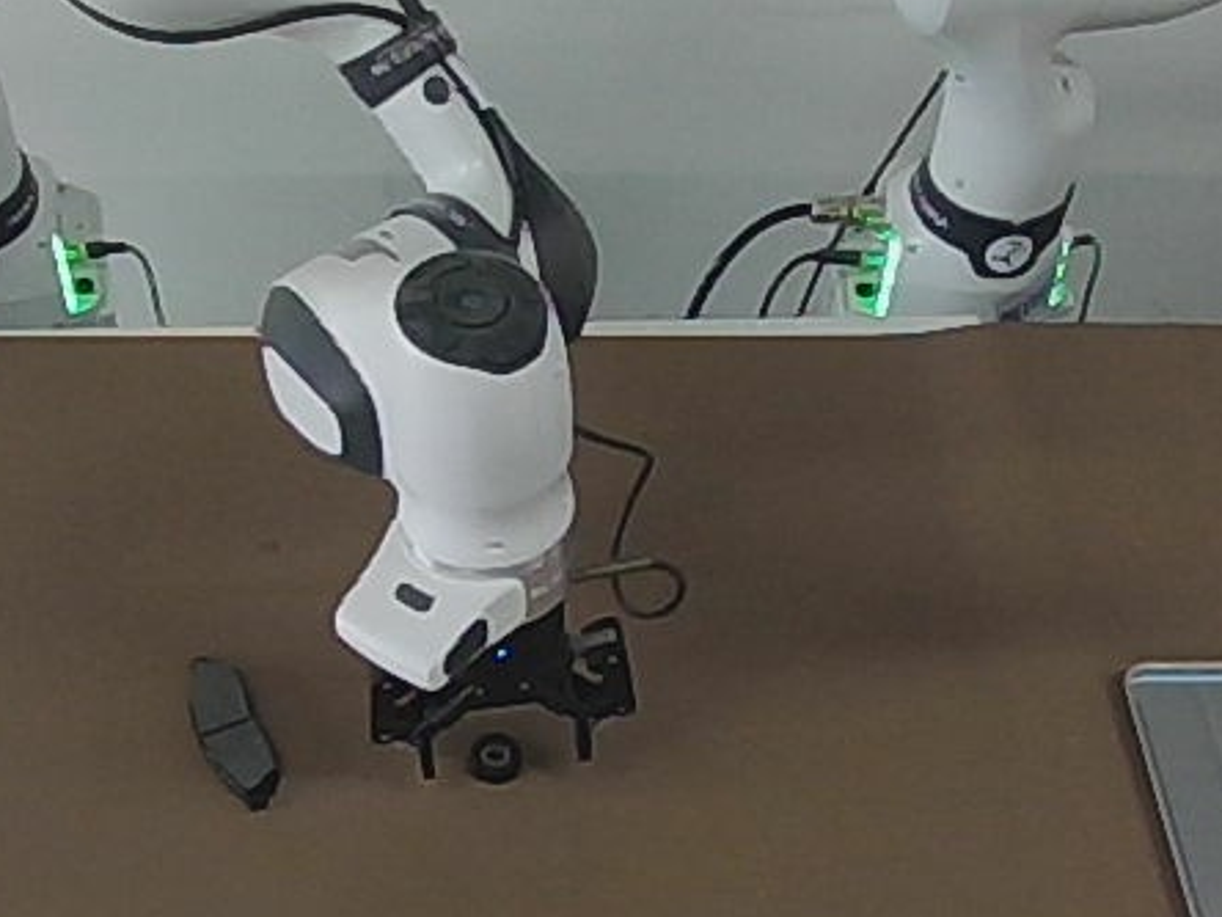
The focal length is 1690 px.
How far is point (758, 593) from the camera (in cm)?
110.8
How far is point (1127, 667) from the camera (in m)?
1.067
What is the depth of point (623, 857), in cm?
99.2
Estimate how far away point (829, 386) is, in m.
1.222
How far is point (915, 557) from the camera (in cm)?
113.1
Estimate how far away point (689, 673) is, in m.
1.071
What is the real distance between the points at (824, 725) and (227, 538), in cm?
41.1
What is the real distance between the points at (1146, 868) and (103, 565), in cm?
67.6
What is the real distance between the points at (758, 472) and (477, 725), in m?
0.293
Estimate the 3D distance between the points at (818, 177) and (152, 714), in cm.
121.6
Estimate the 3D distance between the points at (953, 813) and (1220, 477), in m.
0.350
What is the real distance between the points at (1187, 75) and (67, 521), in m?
1.375
